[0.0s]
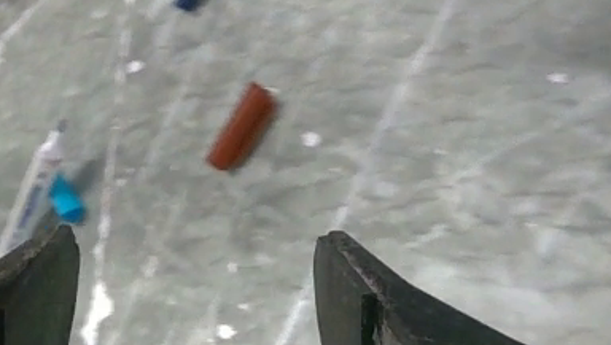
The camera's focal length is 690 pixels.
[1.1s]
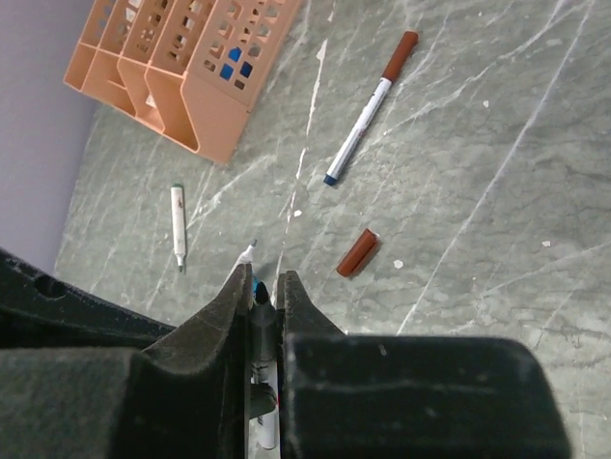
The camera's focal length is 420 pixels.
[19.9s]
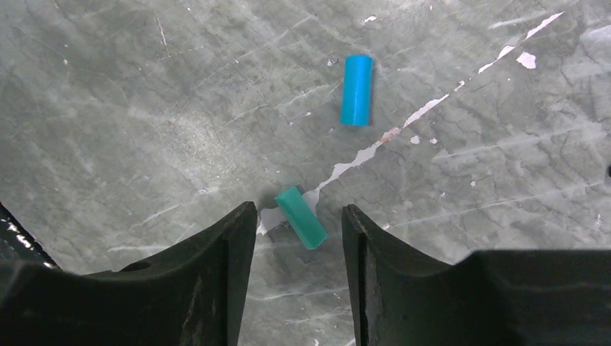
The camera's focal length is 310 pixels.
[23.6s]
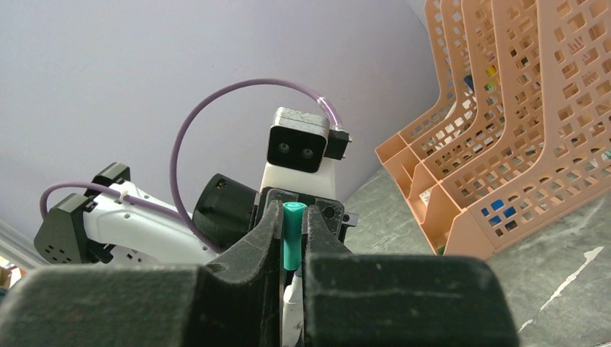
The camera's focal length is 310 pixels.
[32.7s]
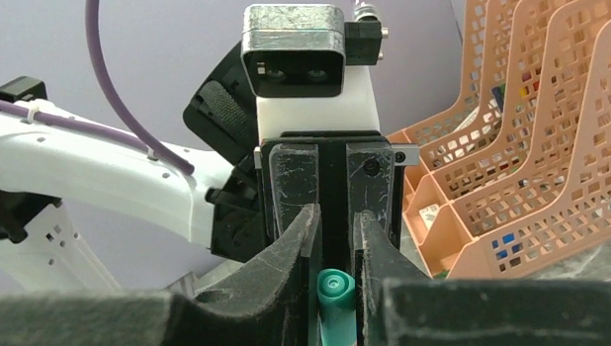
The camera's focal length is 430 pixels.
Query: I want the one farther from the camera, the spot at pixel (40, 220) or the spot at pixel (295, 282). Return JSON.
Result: {"value": "spot at pixel (40, 220)"}
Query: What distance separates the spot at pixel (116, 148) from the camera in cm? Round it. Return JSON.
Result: {"value_cm": 34}
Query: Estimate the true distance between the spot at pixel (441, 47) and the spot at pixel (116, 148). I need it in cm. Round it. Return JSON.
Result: {"value_cm": 74}
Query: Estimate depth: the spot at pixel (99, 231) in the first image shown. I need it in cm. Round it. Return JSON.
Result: {"value_cm": 35}
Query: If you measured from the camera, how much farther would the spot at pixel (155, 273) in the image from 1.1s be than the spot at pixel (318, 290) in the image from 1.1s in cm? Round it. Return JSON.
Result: {"value_cm": 15}
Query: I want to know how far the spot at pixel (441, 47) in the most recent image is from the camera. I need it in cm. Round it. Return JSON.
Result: {"value_cm": 88}
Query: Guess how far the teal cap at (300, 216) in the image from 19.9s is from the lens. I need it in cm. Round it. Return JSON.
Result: {"value_cm": 15}
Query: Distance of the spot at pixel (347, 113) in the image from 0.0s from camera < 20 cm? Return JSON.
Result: {"value": false}
